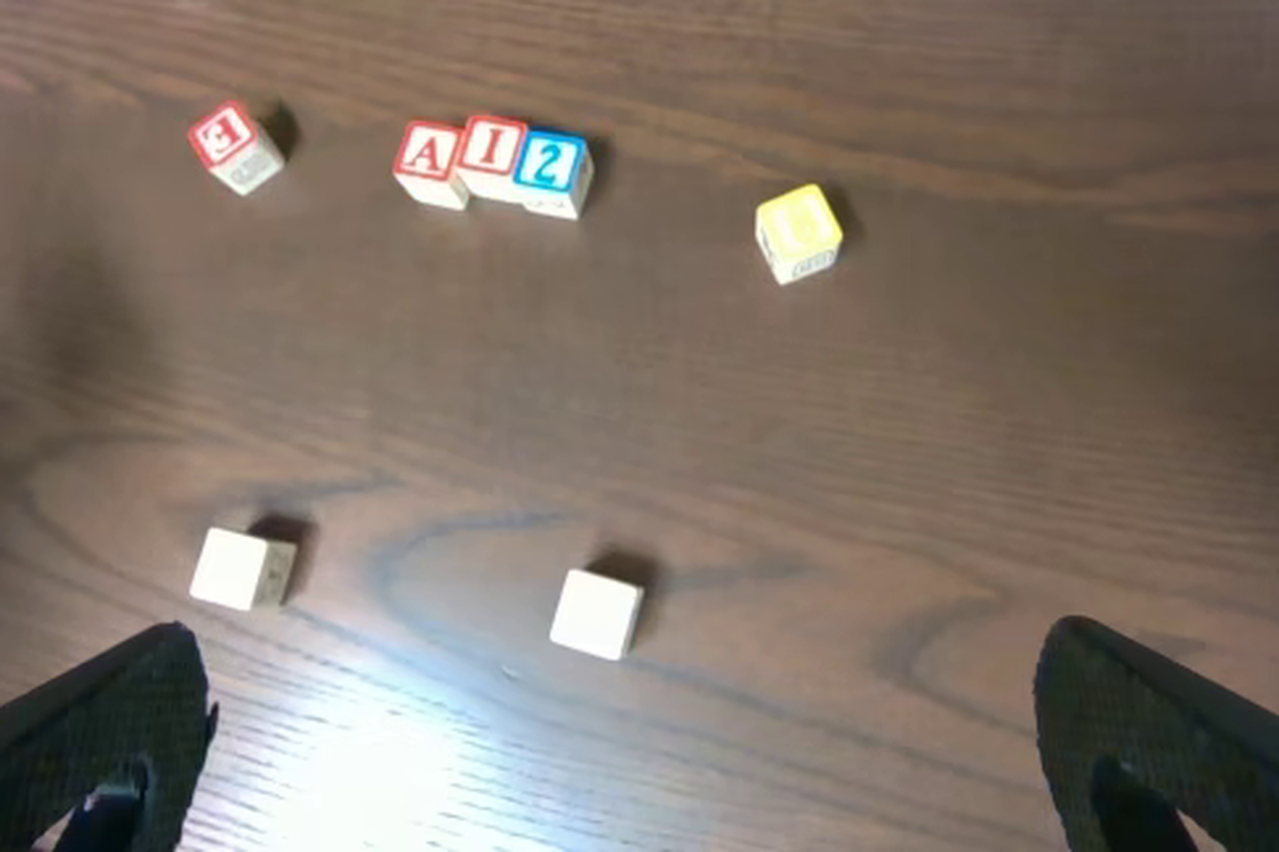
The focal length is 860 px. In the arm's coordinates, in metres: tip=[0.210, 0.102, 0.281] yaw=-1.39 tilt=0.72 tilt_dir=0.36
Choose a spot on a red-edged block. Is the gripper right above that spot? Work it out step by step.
Red-edged block: at (425, 159)
Going straight down, the gripper lands at: (712, 634)
Gap right in the image ~ -0.132 m
Gap up in the image ~ 0.221 m
Image right, in the arm's axes = (cos(yaw), sin(yaw)) = (cos(-1.39), sin(-1.39)) = (0.180, -0.984)
Image up, in the arm's axes = (-sin(yaw), cos(yaw)) = (0.984, 0.180)
Move = gap right * image right + gap up * image up = -0.132 * (0.180, -0.984) + 0.221 * (0.984, 0.180) = (0.194, 0.170) m
Target = tip + move = (0.210, 0.102) + (0.194, 0.170) = (0.404, 0.272) m
Distance to move = sqrt(0.194**2 + 0.170**2) = 0.258 m
Lined up (within 0.02 m)? 0.258 >= 0.02, so no
